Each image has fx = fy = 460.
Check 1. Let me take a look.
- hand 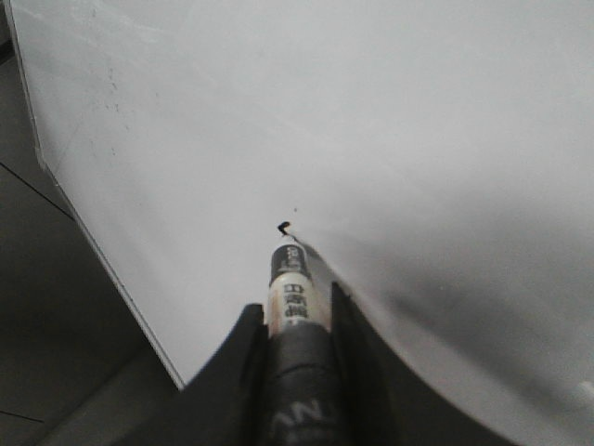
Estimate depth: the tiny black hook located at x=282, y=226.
218 millimetres.
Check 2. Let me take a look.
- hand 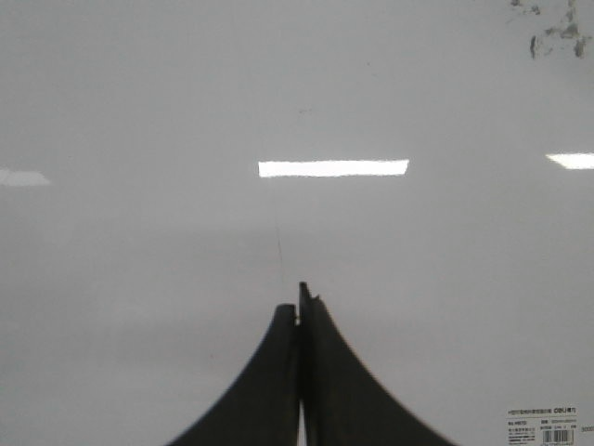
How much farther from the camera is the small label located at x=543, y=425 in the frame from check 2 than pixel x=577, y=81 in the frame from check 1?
205 millimetres.
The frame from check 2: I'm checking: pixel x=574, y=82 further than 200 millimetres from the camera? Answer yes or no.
Yes.
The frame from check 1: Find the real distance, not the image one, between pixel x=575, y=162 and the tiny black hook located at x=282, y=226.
132 millimetres.
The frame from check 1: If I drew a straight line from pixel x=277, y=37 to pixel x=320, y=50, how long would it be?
24 millimetres.
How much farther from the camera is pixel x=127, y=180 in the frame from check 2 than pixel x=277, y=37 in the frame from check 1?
133 millimetres.
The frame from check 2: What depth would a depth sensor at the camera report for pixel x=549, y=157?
310 millimetres.
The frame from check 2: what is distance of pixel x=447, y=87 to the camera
310 millimetres.
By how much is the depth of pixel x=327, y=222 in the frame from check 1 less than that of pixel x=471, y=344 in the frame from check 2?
120 millimetres.
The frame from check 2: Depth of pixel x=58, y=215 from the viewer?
313 millimetres.
